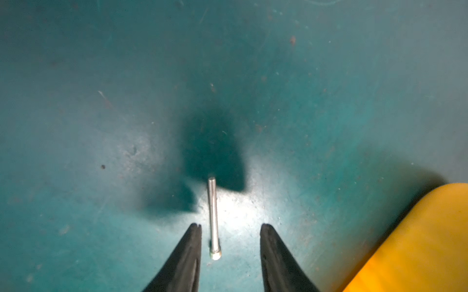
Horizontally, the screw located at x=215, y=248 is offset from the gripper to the left.
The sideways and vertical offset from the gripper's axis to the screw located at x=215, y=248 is 0.012 m left and 0.026 m down.
